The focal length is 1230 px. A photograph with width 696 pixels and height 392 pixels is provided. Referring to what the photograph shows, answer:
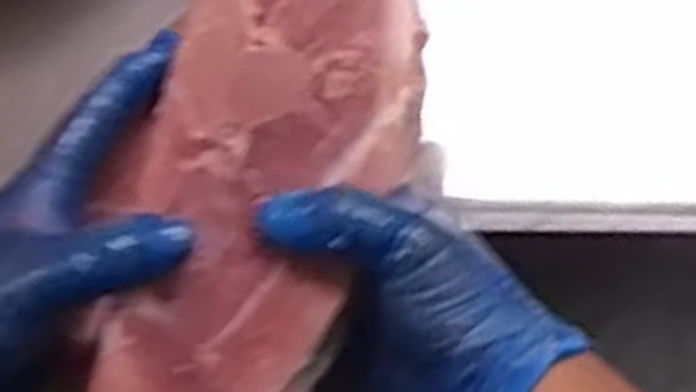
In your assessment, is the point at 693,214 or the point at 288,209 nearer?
the point at 288,209

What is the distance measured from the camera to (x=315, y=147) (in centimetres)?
47.1

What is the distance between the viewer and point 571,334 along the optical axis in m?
0.461

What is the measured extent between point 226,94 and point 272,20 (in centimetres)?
3.3

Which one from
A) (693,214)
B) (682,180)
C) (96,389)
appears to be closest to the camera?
(96,389)

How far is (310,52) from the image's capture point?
18.59 inches

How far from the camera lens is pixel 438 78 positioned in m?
0.667

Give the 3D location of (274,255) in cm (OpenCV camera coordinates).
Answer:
(-2.7, 2.2, 46.9)

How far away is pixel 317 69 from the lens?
0.473 meters

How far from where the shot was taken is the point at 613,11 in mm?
660

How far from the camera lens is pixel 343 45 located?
0.477 meters

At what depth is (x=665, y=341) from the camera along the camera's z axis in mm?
916

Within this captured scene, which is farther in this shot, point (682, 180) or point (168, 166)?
point (682, 180)

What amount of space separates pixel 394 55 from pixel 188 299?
122mm

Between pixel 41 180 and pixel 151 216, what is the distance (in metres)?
0.055

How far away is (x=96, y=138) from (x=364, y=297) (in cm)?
12.4

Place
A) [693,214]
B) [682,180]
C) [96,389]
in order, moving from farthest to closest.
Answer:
[682,180] > [693,214] > [96,389]

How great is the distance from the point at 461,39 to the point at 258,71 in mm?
223

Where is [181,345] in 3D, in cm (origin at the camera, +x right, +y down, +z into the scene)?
(-6.0, 5.4, 46.0)

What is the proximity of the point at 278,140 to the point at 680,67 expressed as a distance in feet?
0.934

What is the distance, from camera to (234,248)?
0.465 m

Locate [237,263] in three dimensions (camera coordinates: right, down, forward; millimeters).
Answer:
(-41, 25, 466)
